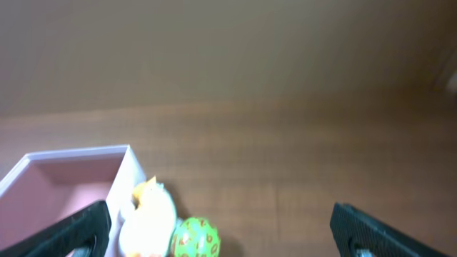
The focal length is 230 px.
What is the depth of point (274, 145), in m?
0.49
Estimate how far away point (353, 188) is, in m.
0.40
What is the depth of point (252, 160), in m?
0.47
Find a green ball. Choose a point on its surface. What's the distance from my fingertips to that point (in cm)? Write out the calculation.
Where the fingertips would meet: pixel (225, 212), depth ≈ 9.5 cm
Green ball: pixel (196, 239), depth ≈ 28.4 cm
Forward = object depth - fingertip depth = 28.4 - 9.5 = 18.9 cm
Right of the fingertips ≈ -3.6 cm
Down from the fingertips ≈ 10.3 cm
Total distance = √(forward² + right² + down²) = √(18.9² + (-3.6)² + 10.3²) = 21.8 cm
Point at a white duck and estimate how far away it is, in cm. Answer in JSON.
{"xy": [148, 218], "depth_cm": 31.3}
